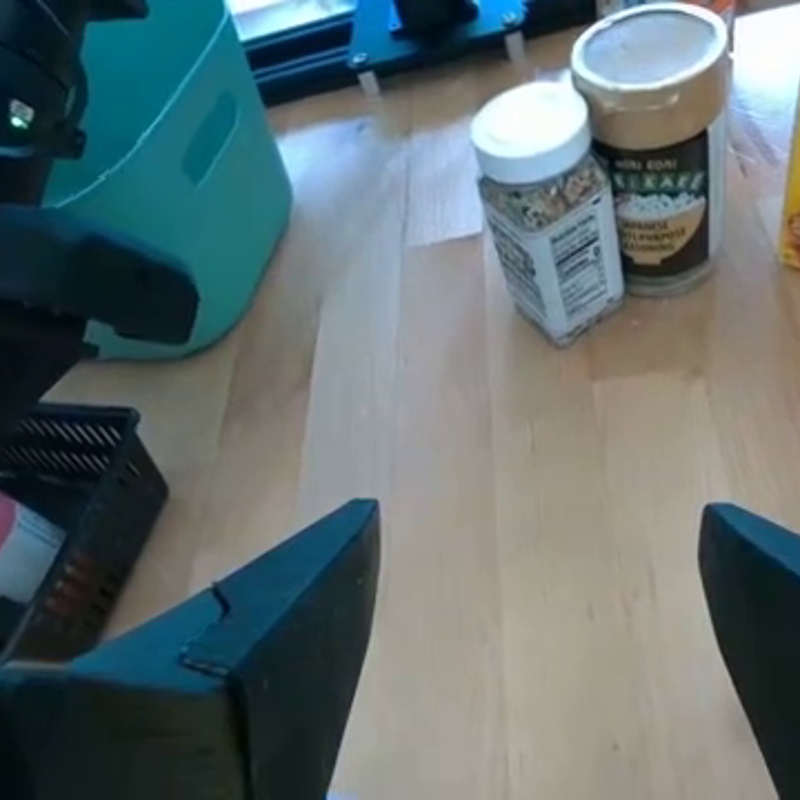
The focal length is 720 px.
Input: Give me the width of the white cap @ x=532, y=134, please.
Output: I'd estimate 0.042 meters.
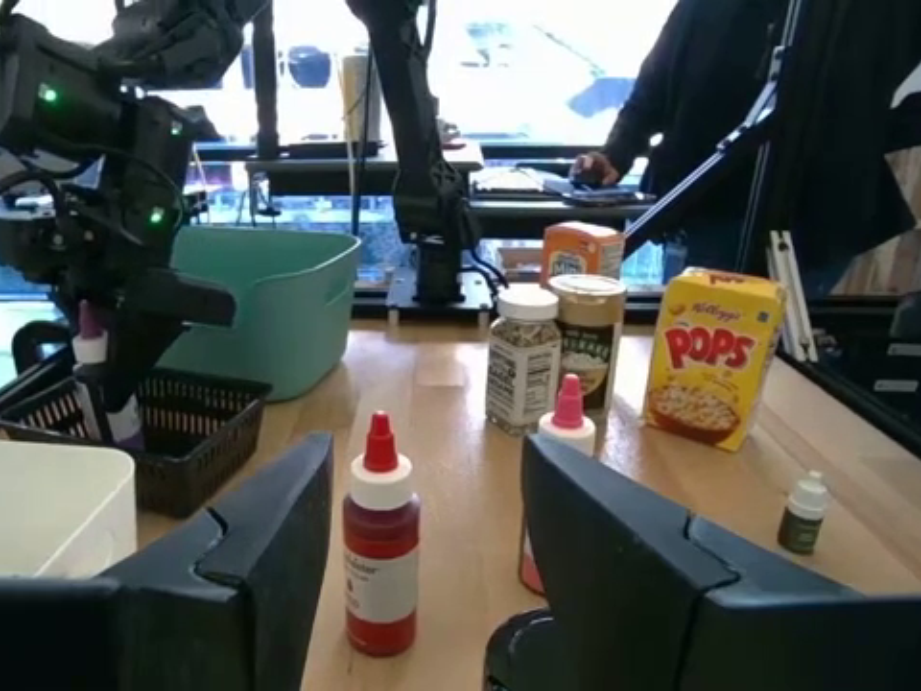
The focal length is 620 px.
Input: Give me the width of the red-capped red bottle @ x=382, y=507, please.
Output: I'd estimate 0.032 meters.
